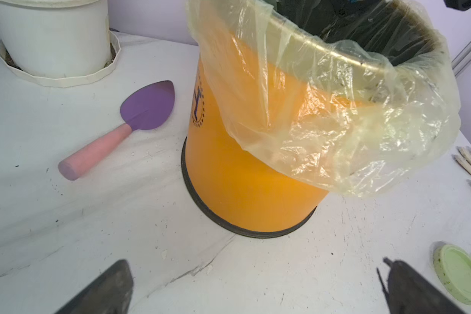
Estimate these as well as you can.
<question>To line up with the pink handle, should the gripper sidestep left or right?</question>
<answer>left</answer>
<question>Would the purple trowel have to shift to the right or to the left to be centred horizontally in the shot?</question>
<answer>right</answer>
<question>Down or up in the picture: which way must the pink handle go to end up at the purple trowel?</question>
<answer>up</answer>
